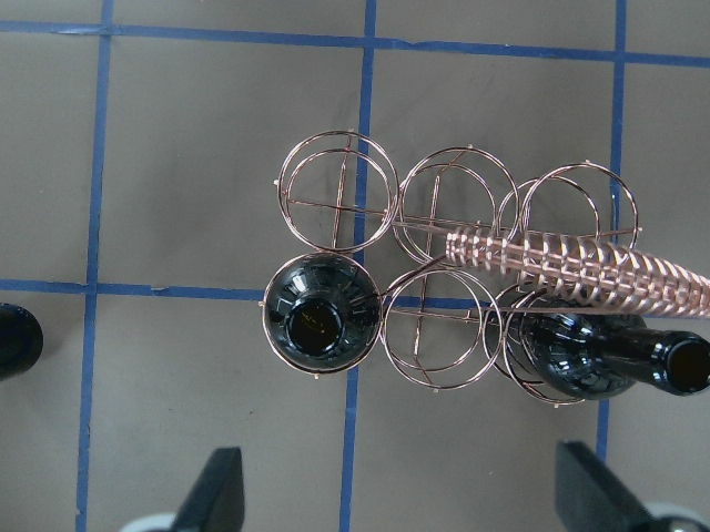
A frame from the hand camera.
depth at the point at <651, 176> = 48.1 cm.
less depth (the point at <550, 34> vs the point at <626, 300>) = The point at <626, 300>.
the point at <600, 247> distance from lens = 15.7 cm.
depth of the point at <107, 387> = 47.3 cm.
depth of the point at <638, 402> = 48.3 cm.
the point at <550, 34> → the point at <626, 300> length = 40.2 cm.
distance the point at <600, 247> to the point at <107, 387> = 45.7 cm.
